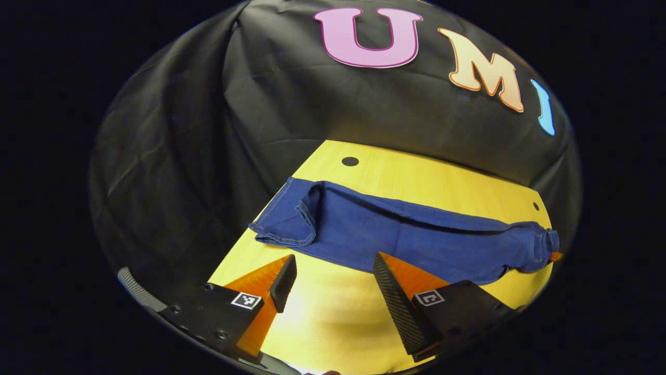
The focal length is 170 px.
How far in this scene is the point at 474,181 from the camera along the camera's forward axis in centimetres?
42.6

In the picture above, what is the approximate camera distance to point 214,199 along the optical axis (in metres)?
0.55

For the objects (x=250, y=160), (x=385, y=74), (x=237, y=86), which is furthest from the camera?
(x=250, y=160)

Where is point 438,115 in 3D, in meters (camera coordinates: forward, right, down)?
(0.391, 0.326, -0.263)

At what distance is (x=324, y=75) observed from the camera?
1.350 ft

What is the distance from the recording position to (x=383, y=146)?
0.57 metres

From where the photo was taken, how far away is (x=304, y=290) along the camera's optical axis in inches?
9.21

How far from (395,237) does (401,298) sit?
0.25m

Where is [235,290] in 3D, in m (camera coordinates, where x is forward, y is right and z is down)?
(0.071, -0.059, 0.069)

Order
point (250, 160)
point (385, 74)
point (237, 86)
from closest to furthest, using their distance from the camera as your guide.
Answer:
point (385, 74) < point (237, 86) < point (250, 160)

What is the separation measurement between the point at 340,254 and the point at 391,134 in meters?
0.46

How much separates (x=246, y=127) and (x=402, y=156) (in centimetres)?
65.5

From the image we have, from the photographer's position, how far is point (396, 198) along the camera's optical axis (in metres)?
0.40

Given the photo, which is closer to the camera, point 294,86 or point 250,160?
point 294,86

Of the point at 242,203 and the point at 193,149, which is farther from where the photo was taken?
the point at 242,203

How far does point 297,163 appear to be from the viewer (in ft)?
2.41

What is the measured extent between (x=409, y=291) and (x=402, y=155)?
55.6cm

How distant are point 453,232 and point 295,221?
36.3 centimetres

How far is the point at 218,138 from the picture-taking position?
1.779ft

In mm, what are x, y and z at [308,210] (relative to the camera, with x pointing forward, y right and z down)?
(276, -42, 37)

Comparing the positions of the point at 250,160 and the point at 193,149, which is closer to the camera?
the point at 193,149

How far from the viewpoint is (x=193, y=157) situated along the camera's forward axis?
430mm

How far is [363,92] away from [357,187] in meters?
0.34
